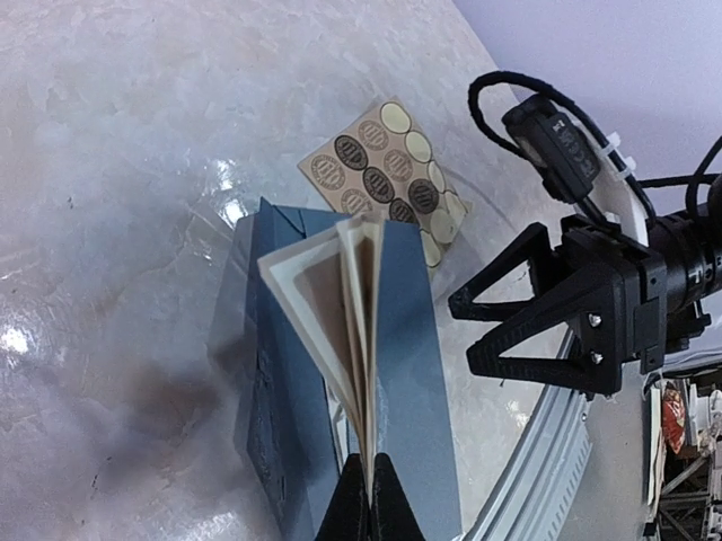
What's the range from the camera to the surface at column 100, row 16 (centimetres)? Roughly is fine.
About 16 centimetres.

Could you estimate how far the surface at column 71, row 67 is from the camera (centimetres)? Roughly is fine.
About 15 centimetres.

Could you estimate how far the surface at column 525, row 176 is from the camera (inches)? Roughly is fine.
About 17 inches.

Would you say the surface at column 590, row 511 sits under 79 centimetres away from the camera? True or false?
True.

